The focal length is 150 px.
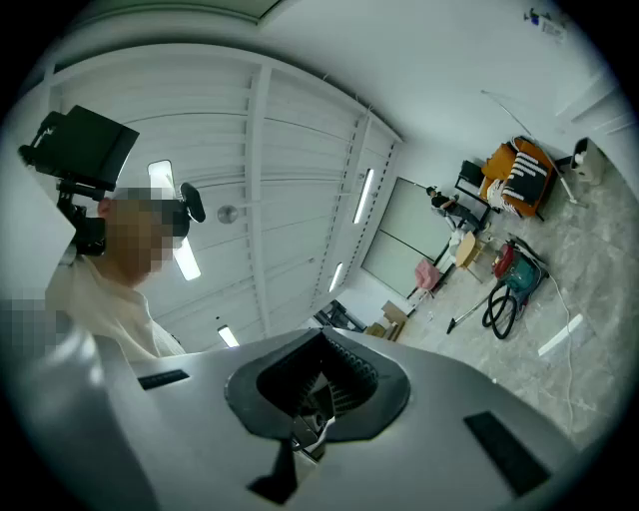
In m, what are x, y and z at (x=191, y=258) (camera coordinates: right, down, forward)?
(-1.292, 0.031, 1.234)

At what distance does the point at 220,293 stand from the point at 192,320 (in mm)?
700

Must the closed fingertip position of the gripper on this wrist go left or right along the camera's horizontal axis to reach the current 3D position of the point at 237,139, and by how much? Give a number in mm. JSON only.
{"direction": "left", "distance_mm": 868}

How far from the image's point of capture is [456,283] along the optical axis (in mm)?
2554

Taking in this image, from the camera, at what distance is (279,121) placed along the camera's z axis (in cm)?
138.9

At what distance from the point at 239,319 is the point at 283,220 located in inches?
86.83

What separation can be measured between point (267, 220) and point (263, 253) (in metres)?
0.568

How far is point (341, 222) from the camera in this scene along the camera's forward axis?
3264mm

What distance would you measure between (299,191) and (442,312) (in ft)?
11.374

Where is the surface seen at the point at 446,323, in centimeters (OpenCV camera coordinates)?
(208.6, 112.7, 193.9)

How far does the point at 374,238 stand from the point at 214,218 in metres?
4.828

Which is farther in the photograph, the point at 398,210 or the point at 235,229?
the point at 398,210

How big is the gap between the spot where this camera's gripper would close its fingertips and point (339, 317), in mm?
7589

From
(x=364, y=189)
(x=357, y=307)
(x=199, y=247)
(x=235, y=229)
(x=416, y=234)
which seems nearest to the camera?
(x=199, y=247)

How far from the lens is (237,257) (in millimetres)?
2049

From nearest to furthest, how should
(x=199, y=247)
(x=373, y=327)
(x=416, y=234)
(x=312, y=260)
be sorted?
(x=199, y=247) < (x=312, y=260) < (x=416, y=234) < (x=373, y=327)

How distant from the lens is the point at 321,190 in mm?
2567

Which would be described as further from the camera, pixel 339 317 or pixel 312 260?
pixel 339 317

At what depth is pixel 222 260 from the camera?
6.181ft

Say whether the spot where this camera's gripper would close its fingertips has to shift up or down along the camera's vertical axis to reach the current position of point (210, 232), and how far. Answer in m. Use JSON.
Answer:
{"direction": "up", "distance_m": 0.341}

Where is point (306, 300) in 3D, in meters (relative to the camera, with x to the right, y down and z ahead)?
(-0.460, 1.415, 4.609)

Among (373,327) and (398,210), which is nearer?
(398,210)

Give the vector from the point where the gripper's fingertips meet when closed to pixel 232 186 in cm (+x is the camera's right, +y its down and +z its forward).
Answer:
(-100.5, -85.2, 138.4)

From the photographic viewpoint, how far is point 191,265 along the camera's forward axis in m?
1.264

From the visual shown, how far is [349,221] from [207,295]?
140.09 inches

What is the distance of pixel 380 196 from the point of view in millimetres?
4296

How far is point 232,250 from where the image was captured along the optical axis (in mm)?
1921
